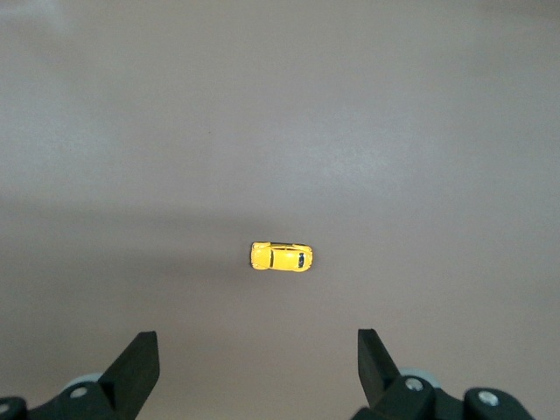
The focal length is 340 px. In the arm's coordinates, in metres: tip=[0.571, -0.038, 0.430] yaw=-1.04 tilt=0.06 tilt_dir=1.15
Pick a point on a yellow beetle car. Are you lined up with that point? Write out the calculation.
Yellow beetle car: pixel (289, 257)
Spot straight below the gripper: (281, 227)
Offset right in the image ≈ 0.012 m
Offset up in the image ≈ -0.048 m
Image right, in the arm's axes = (cos(yaw), sin(yaw)) = (cos(-1.04), sin(-1.04)) = (0.506, -0.862)
Image up, in the arm's axes = (-sin(yaw), cos(yaw)) = (0.862, 0.506)
Move = offset right × image right + offset up × image up = 0.012 × (0.506, -0.862) + (-0.048) × (0.862, 0.506) = (-0.035, -0.035) m
New position = tip + move = (0.571, -0.038) + (-0.035, -0.035) = (0.536, -0.073) m
Length of the move = √((-0.035)² + (-0.035)²) = 0.049 m
Lined up (within 0.02 m)? 0.049 ≥ 0.02, so no
